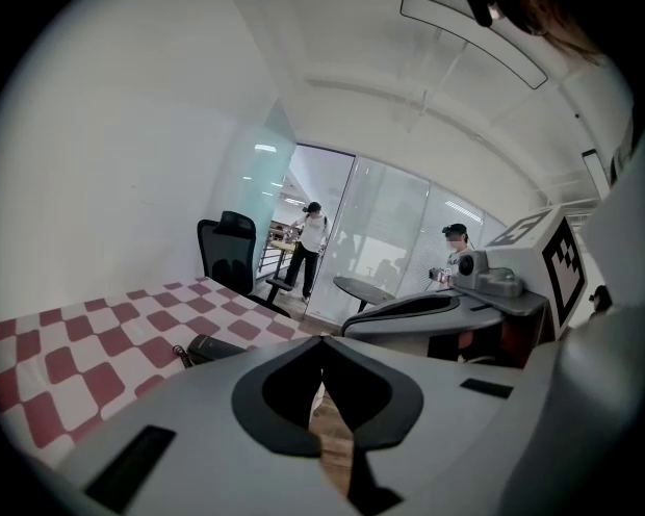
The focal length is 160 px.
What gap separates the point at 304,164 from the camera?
232.9 cm

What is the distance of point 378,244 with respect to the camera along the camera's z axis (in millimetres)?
2068

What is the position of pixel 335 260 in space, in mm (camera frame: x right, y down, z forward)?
(177, 36, 2140)

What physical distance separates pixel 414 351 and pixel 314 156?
2.66 m

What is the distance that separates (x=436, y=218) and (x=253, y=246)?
2.37 meters

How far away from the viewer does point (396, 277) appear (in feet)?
6.85

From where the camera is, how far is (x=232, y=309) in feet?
1.56

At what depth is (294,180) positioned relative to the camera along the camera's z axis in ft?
8.29

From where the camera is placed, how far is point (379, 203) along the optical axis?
200.4cm

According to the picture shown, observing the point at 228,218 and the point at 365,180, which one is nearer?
the point at 228,218

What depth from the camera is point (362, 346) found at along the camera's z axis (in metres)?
0.09

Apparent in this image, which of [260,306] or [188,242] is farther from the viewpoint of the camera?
[188,242]

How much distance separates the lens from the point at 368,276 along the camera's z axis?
2125 mm

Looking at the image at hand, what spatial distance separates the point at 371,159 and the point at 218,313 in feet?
7.80

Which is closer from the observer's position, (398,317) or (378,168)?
(398,317)

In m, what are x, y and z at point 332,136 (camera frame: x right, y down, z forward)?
(0.145, -1.725, 1.920)

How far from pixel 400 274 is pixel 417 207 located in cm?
96.9

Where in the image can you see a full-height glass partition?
(389, 220)
